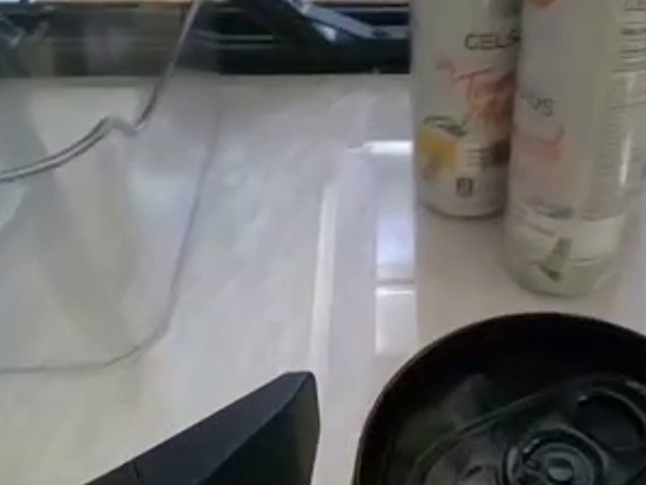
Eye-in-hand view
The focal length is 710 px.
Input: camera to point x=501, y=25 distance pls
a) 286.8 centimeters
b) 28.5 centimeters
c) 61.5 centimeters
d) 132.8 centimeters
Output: b
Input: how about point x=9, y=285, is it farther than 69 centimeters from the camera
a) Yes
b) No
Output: b
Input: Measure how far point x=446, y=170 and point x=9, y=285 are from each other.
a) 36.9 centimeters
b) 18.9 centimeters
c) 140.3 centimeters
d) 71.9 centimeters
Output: b
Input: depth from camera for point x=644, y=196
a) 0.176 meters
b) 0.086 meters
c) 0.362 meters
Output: c
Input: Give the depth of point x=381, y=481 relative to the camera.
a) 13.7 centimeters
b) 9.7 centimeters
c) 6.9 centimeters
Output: b
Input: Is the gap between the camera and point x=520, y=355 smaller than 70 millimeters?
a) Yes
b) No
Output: b
